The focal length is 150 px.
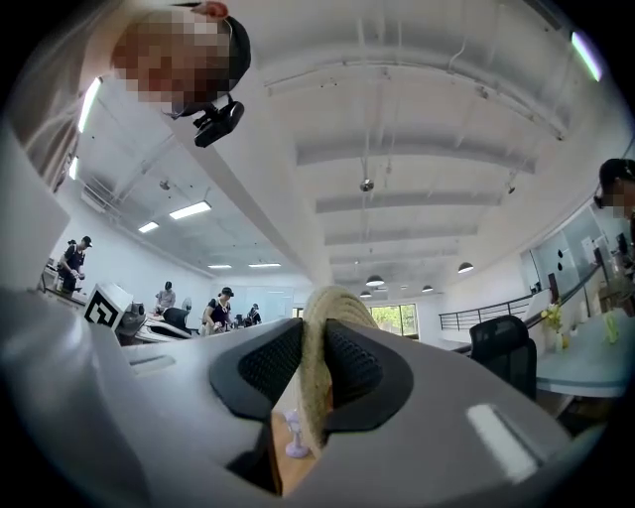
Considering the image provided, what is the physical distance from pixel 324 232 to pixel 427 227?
3286mm

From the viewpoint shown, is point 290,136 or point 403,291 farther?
point 403,291

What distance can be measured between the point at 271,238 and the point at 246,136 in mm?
1162

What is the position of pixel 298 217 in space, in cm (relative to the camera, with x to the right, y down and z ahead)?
(-30.2, -52.8, 251.4)

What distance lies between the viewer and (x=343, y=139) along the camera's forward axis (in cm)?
207.1

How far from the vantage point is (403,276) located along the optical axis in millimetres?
6046

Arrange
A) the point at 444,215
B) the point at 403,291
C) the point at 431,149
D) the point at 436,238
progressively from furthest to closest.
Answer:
the point at 403,291, the point at 436,238, the point at 444,215, the point at 431,149

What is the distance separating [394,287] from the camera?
601.2 centimetres

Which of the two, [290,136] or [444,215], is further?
[444,215]

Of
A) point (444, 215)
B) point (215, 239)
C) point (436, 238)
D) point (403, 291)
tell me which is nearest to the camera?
point (444, 215)

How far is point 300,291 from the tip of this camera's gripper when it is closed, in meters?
5.740

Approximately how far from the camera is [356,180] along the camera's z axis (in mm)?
2828

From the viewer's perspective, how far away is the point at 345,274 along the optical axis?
6.574 meters

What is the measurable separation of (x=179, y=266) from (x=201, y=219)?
2.693 metres

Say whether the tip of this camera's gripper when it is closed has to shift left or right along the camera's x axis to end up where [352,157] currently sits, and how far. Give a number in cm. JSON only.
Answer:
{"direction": "right", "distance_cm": 60.0}

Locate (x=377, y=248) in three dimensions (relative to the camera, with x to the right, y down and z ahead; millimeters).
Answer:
(2194, -4, 5103)

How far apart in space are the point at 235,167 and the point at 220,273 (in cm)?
670.9

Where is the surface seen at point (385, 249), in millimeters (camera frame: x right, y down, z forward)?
(2535, 32, 5164)

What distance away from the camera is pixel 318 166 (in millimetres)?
2572

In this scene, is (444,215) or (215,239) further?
(215,239)

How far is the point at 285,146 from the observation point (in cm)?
197.6

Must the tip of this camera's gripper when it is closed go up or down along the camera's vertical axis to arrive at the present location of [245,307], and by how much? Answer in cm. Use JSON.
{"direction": "down", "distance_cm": 228.9}

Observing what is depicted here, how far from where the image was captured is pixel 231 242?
527.1 cm

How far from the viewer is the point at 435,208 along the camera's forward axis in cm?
330.8

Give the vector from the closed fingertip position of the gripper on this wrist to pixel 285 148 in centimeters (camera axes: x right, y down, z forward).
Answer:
(-45.1, -156.0, 187.6)

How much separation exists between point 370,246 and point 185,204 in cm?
590.4

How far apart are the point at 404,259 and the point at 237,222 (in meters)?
5.935
